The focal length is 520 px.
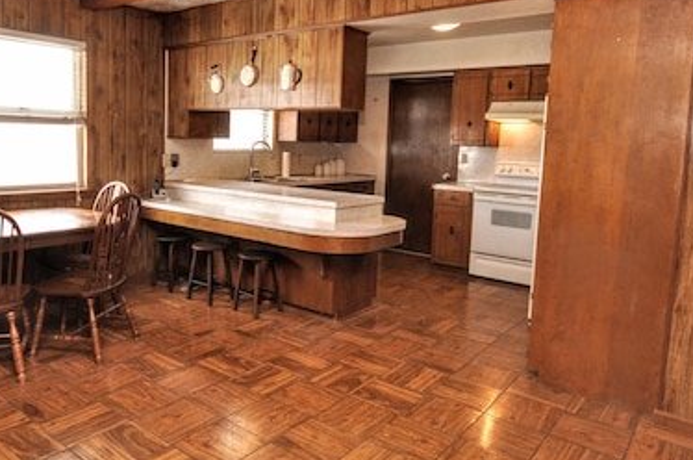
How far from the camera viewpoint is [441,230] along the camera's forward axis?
18.3 feet

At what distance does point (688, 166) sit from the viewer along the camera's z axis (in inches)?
101

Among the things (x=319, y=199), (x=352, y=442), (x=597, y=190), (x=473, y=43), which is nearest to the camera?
(x=352, y=442)

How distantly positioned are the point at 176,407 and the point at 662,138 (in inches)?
104

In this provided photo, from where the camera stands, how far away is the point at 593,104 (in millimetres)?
2755

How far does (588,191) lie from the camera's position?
2.82 meters

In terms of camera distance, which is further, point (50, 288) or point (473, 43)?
point (473, 43)

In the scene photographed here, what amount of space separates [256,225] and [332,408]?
1.54 m

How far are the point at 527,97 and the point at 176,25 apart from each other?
3.26 m

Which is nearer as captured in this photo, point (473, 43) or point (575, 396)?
point (575, 396)

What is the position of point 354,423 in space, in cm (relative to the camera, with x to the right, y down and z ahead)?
(3, 88, 250)

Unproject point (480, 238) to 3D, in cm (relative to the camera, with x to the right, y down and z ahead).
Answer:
(127, 6, 520)

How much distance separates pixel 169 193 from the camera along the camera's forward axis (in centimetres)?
472

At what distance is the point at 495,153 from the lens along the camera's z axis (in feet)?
18.0

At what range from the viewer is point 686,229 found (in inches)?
103

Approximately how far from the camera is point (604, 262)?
2819 millimetres

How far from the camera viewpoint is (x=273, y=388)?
2.78m

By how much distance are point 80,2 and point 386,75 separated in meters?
3.24

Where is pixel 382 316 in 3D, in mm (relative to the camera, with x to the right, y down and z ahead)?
(250, 627, 4013)

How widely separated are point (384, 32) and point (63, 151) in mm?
2787

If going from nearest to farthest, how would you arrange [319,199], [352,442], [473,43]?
1. [352,442]
2. [319,199]
3. [473,43]

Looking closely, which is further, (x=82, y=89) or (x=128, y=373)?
(x=82, y=89)

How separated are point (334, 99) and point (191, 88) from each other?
5.19 feet
